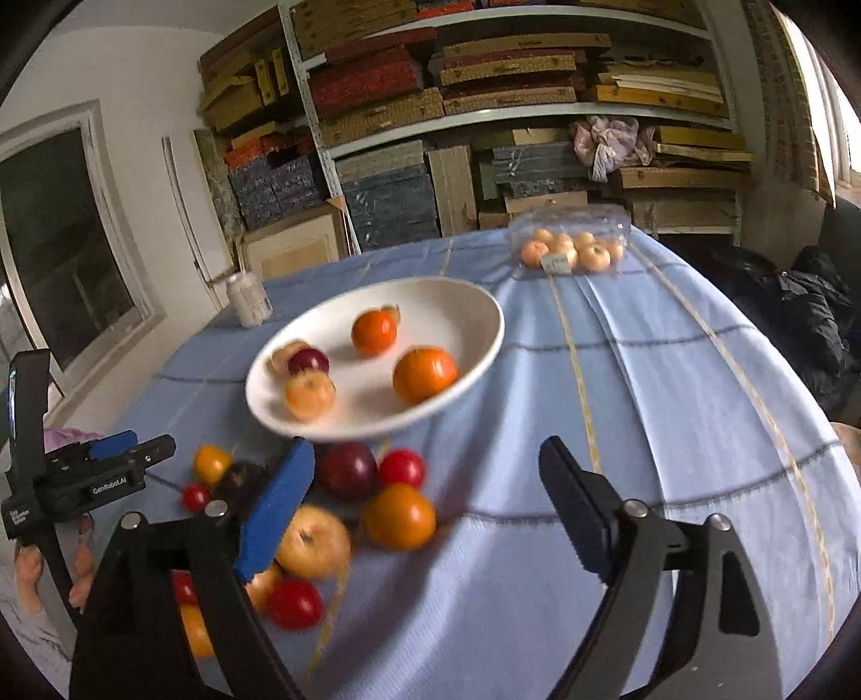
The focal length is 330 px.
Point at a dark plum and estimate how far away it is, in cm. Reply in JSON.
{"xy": [347, 469], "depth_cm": 19.4}
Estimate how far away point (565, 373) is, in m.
0.263
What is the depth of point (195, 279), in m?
1.316
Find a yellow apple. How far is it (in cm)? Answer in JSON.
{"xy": [318, 541], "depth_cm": 15.4}
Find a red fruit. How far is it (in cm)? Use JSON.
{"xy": [402, 467], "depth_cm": 19.6}
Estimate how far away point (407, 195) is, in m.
1.327
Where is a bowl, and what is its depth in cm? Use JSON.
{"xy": [463, 302], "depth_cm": 35.9}
